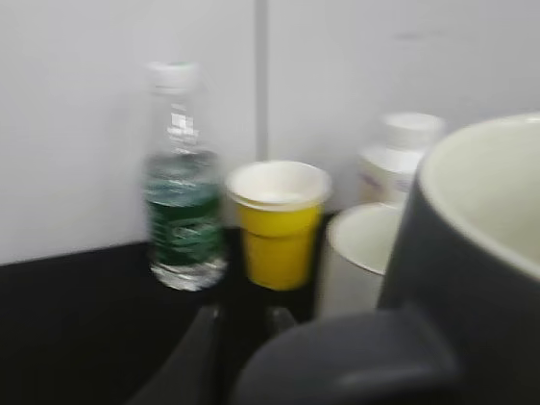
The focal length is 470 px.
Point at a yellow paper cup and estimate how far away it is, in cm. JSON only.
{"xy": [284, 240], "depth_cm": 33.3}
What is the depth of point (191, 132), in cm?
33.0
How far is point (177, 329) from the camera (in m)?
0.320
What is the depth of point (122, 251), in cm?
41.6
